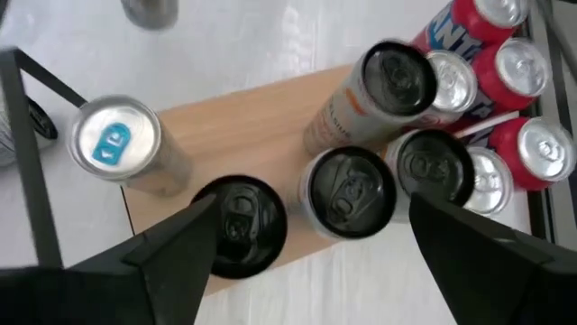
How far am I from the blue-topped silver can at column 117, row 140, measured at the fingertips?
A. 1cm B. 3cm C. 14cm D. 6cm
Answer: C
